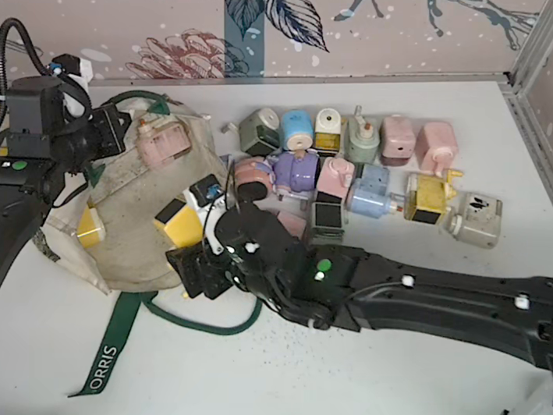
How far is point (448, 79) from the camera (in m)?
1.27
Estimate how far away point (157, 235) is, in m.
0.80
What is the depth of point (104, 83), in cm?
127.1
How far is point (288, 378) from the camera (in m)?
0.85
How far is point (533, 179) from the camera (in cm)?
107.2
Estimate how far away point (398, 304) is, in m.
0.53
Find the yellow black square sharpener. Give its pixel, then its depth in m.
(425, 196), 0.993 m
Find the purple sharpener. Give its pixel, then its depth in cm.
(301, 173), 101.0 cm
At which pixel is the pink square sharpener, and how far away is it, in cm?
(438, 143), 103.5 cm
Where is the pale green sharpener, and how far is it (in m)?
(363, 147), 1.047 m
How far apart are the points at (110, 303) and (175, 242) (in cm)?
22.1
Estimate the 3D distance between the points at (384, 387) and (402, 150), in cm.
41.1
